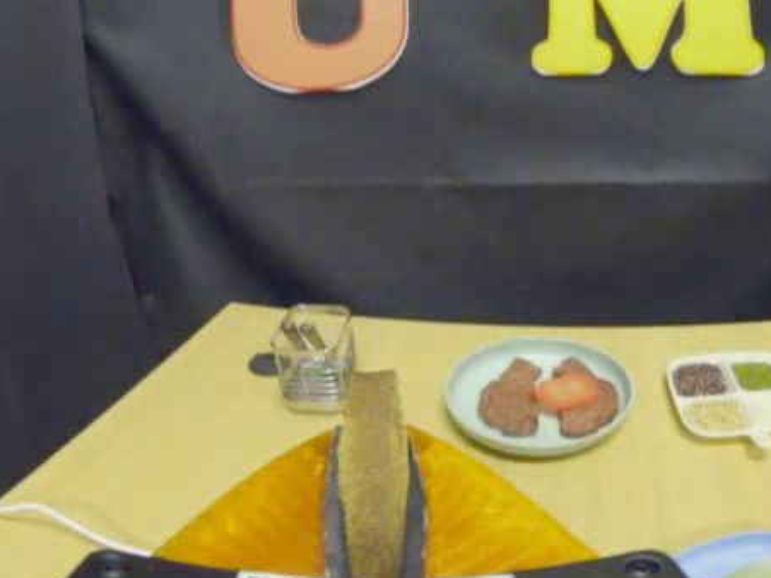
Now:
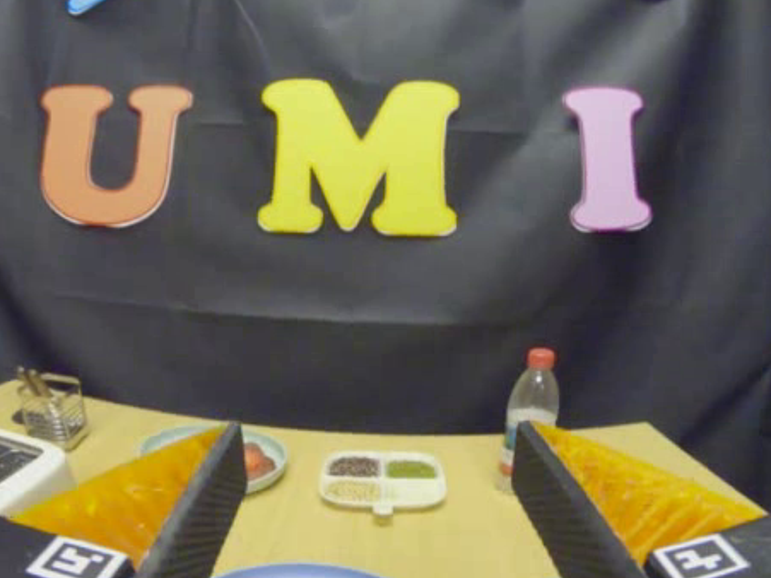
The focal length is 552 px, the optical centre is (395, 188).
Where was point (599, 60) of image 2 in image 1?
out of view
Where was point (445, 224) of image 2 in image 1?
[753, 62]
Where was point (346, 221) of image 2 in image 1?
[640, 58]
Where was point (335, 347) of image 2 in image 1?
[642, 220]
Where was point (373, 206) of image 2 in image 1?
[672, 39]
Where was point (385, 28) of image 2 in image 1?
out of view
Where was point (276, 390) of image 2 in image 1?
[562, 275]
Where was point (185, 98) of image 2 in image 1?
out of view
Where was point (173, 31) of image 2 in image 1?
out of view
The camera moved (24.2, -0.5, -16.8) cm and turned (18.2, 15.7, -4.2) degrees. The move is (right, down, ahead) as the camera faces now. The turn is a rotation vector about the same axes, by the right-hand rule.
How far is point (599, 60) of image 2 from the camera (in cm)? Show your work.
In image 1: out of view, so can't triangulate
Depth by eye ≈ 100.0 cm
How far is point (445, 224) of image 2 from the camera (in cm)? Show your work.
In image 1: (753, 62)
Lens distortion: too large to triangulate
Depth by eye ≈ 97.3 cm
